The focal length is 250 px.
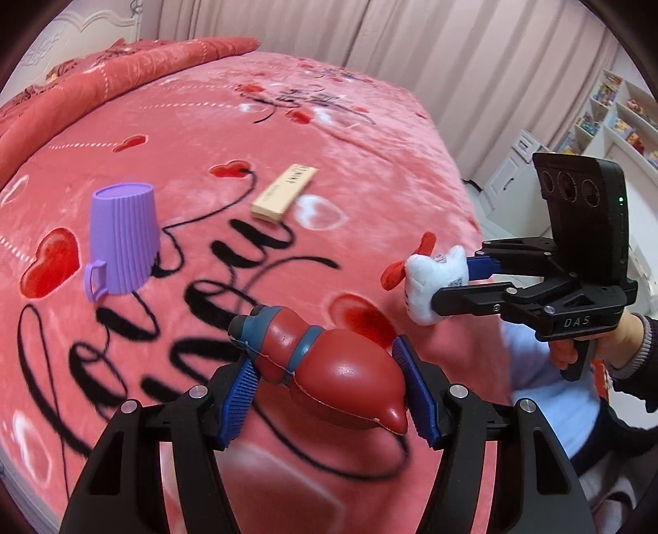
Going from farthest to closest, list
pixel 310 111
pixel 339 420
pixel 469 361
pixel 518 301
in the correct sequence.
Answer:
pixel 310 111 > pixel 469 361 > pixel 518 301 > pixel 339 420

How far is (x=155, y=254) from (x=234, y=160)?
16.2cm

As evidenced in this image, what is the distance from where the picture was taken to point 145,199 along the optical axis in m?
0.14

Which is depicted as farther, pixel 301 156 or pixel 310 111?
pixel 310 111

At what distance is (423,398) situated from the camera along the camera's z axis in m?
0.07

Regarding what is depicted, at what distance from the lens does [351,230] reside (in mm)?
235

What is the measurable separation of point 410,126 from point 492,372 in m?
0.60

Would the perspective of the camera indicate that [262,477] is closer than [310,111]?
Yes

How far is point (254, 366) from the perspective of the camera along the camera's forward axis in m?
0.10

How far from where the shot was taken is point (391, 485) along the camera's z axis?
117 mm

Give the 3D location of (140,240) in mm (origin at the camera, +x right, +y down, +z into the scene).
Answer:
(-133, -31, 144)

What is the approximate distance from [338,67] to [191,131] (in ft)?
3.68

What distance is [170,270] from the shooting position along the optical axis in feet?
0.55

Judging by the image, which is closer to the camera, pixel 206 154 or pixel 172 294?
pixel 172 294

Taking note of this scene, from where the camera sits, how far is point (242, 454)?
0.373 feet

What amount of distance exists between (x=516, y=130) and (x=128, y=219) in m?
2.20

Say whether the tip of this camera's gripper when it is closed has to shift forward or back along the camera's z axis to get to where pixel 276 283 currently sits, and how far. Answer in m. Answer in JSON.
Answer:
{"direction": "forward", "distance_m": 0.056}

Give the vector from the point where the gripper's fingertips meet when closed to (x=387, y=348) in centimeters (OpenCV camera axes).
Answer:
(4.5, 1.2, 4.6)

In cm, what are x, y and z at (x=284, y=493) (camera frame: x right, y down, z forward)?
(-2.3, 11.8, 10.5)

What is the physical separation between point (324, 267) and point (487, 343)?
172 mm

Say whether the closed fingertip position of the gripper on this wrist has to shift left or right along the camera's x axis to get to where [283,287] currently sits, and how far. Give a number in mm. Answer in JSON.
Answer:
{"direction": "left", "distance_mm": 31}

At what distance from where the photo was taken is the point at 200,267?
6.95 inches

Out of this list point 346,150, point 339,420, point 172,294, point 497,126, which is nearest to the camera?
point 339,420

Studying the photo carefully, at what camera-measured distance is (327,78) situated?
2.317 ft

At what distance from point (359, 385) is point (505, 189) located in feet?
6.13

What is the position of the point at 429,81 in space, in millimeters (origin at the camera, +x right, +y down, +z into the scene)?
(692, -1347, 1186)

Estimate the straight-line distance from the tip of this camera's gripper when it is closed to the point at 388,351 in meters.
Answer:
0.07
